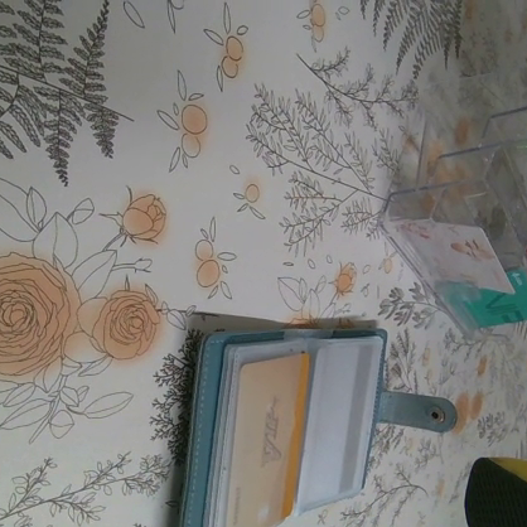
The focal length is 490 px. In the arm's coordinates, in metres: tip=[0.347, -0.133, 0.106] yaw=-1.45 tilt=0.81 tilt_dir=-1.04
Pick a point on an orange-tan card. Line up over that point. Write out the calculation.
Orange-tan card: pixel (264, 435)
Going straight down, the gripper lands at: (28, 380)
Gap right in the picture ≈ 0.100 m
Gap up in the picture ≈ -0.046 m
Picture right, in the arm's axes = (cos(yaw), sin(yaw)) = (cos(-1.45), sin(-1.45)) = (0.121, -0.993)
Picture up, in the arm's axes = (-sin(yaw), cos(yaw)) = (0.993, 0.121)
Move = gap right * picture right + gap up * picture up = 0.100 * (0.121, -0.993) + (-0.046) * (0.993, 0.121) = (-0.034, -0.105) m
Target = tip + move = (0.347, -0.133) + (-0.034, -0.105) = (0.313, -0.238) m
Length of the move = sqrt((-0.034)^2 + (-0.105)^2) = 0.110 m
Lined up to begin with (within 0.02 m)? 0.110 >= 0.02, so no
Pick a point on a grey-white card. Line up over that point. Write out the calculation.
Grey-white card: pixel (339, 422)
Going straight down, the gripper lands at: (28, 380)
Gap right in the picture ≈ 0.163 m
Gap up in the picture ≈ -0.060 m
Picture right, in the arm's axes = (cos(yaw), sin(yaw)) = (cos(-1.45), sin(-1.45)) = (0.121, -0.993)
Picture up, in the arm's axes = (-sin(yaw), cos(yaw)) = (0.993, 0.121)
Move = gap right * picture right + gap up * picture up = 0.163 * (0.121, -0.993) + (-0.060) * (0.993, 0.121) = (-0.040, -0.169) m
Target = tip + move = (0.347, -0.133) + (-0.040, -0.169) = (0.307, -0.302) m
Length of the move = sqrt((-0.040)^2 + (-0.169)^2) = 0.174 m
Lined up to begin with (within 0.02 m)? 0.174 >= 0.02, so no
